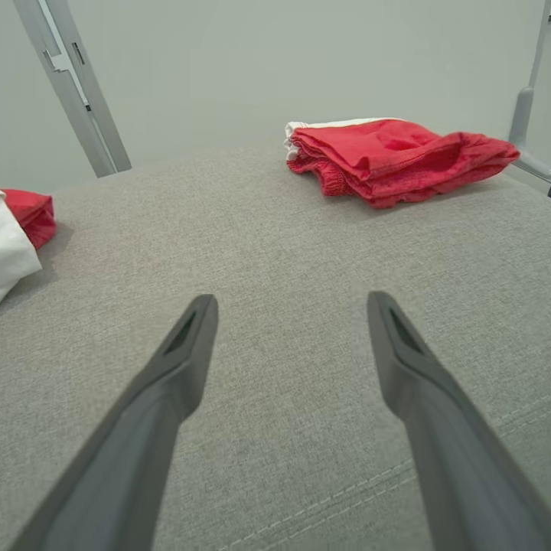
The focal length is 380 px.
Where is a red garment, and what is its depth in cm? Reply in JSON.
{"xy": [385, 161], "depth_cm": 29.4}
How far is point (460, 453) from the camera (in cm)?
6.3
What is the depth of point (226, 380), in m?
0.221
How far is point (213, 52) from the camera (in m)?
0.712
